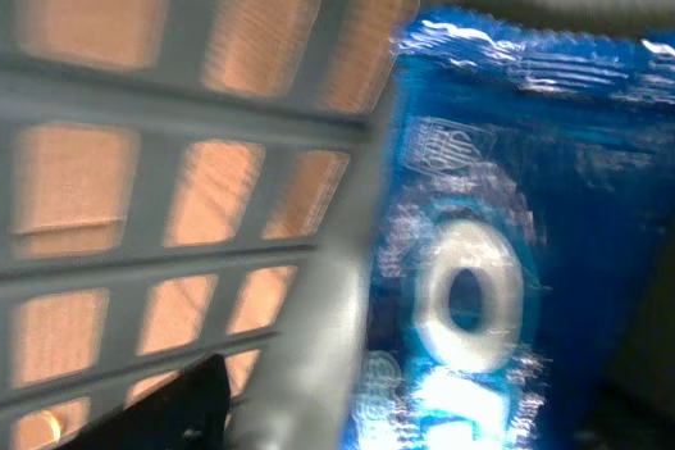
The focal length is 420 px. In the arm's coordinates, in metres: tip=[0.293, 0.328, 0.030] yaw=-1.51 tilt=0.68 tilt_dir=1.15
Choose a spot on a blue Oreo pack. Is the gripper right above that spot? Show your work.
Blue Oreo pack: at (561, 130)
Spot straight below the gripper: (387, 378)
Offset right in the image ≈ 0.035 m
Offset up in the image ≈ 0.054 m
Image right, in the arm's axes = (cos(yaw), sin(yaw)) = (cos(-1.51), sin(-1.51)) = (0.061, -0.998)
Image up, in the arm's axes = (-sin(yaw), cos(yaw)) = (0.998, 0.061)
Move = offset right × image right + offset up × image up = 0.035 × (0.061, -0.998) + 0.054 × (0.998, 0.061) = (0.056, -0.032) m
Target = tip + move = (0.293, 0.328) + (0.056, -0.032) = (0.349, 0.296) m
Distance to move = √(0.056² + (-0.032)²) = 0.064 m
Lined up (within 0.02 m)? 0.064 ≥ 0.02, so no
